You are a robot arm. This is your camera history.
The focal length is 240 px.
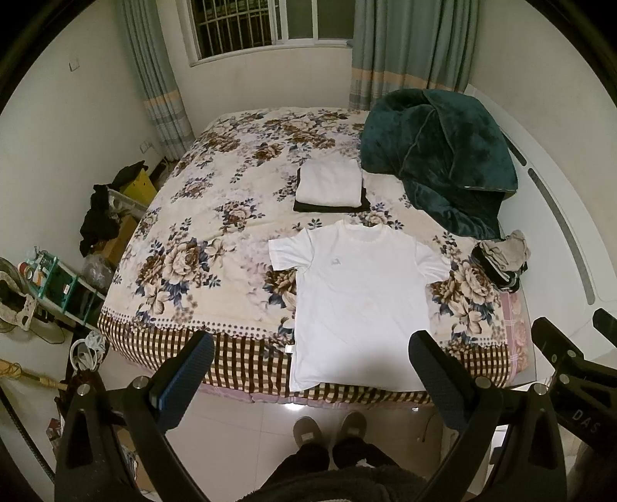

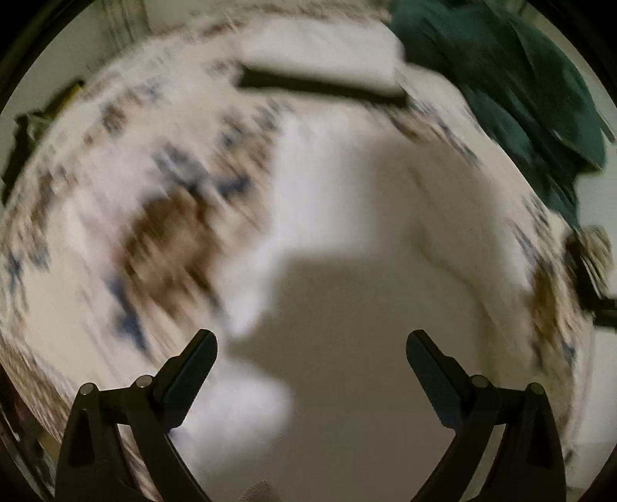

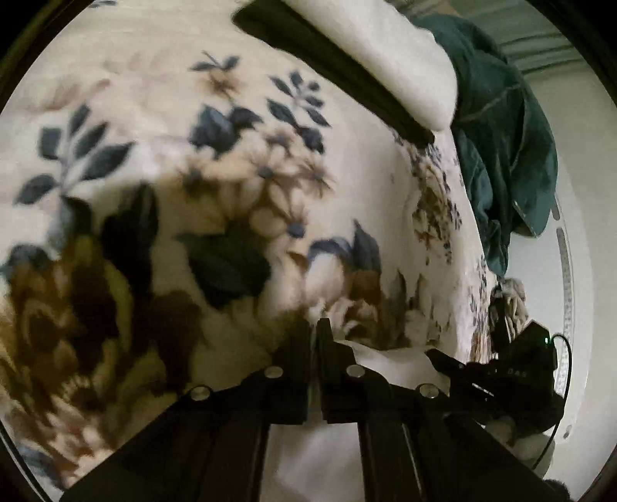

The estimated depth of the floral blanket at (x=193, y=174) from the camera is twelve centimetres.
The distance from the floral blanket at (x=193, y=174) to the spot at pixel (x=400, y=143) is twenty-eight centimetres.
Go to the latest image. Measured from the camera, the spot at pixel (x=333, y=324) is seventeen centimetres away.
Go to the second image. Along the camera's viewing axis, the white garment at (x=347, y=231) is twenty-five centimetres out.
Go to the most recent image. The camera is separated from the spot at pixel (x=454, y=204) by thirty-nine centimetres.
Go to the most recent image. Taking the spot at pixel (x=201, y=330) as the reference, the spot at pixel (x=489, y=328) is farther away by forty centimetres.
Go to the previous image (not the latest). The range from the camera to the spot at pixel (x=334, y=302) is twenty-two centimetres.
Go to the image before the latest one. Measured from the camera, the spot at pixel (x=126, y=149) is twenty-five centimetres away.
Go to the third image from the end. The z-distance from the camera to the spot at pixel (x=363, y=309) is seventy-two centimetres.
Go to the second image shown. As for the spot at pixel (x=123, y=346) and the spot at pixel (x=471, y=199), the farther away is the spot at pixel (x=471, y=199).
